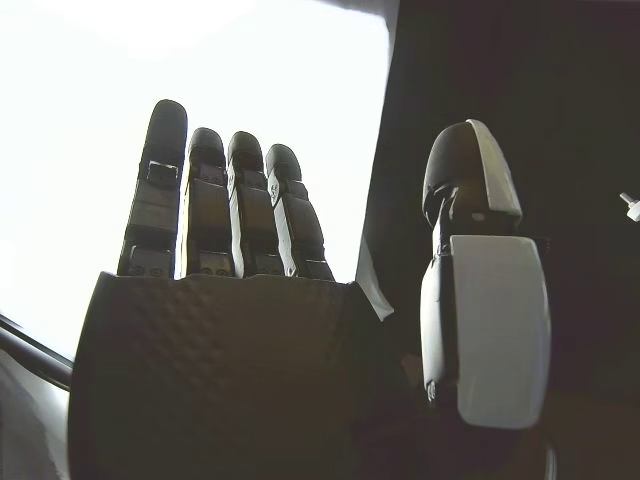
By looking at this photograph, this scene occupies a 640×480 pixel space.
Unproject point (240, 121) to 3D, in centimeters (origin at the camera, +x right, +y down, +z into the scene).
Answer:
(-9.8, -16.5, 38.2)

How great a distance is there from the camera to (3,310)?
285 mm

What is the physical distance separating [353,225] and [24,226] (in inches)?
16.98

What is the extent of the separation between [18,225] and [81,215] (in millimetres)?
52

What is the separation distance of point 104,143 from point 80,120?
0.089ft

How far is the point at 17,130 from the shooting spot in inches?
10.19

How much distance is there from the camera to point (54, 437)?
1.204 ft

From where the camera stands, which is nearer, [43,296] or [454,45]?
[43,296]

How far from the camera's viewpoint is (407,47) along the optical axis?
50.3 cm

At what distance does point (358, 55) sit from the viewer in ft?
1.50

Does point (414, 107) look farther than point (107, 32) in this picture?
Yes

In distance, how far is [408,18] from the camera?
1.605 ft

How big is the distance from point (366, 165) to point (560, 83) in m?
0.34

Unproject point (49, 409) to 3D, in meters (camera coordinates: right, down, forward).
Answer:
(-0.318, 0.178, 0.350)

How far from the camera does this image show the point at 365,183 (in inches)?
21.15

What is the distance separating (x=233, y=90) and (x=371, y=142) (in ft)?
0.78

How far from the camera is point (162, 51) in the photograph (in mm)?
310

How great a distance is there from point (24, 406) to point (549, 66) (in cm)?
86.0

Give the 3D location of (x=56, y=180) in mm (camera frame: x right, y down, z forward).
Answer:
(-249, -73, 286)

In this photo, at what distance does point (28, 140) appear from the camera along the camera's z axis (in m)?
0.27

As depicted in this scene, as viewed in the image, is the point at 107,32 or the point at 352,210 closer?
the point at 107,32
